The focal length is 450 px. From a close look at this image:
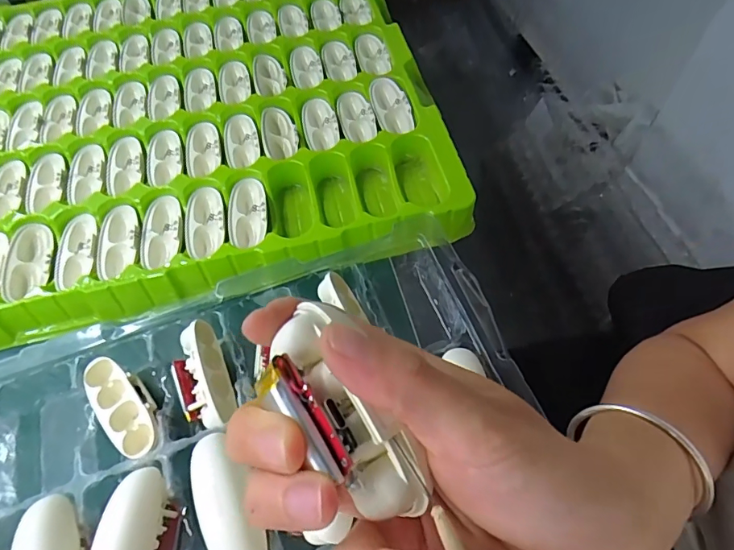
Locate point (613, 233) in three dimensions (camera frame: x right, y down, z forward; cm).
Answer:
(43.6, -7.4, 80.3)

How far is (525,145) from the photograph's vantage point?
3.747 feet

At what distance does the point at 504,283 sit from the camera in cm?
106.3

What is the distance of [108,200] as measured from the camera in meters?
0.326

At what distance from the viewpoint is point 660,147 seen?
70.8cm

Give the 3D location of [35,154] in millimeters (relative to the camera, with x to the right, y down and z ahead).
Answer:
(-269, -98, 366)

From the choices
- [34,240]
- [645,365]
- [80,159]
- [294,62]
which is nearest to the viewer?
[645,365]

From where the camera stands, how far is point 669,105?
662 millimetres

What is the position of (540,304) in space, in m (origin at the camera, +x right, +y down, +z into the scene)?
(0.383, 0.066, 1.004)

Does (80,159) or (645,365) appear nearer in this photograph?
(645,365)

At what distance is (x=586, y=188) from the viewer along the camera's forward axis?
96.3cm

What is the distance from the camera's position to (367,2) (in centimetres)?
44.7

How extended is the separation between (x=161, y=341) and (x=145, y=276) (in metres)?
0.047

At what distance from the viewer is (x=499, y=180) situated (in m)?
1.069

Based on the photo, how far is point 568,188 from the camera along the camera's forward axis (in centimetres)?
97.4

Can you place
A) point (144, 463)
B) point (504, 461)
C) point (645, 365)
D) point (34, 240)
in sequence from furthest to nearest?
point (34, 240), point (645, 365), point (144, 463), point (504, 461)

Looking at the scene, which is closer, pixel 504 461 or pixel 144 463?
pixel 504 461

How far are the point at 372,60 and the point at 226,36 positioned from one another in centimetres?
15.7

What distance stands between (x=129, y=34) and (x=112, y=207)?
0.744ft

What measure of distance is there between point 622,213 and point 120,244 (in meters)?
0.806

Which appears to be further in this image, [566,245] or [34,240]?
[566,245]

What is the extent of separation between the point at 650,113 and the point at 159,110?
97.2cm

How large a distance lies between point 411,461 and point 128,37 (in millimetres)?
500
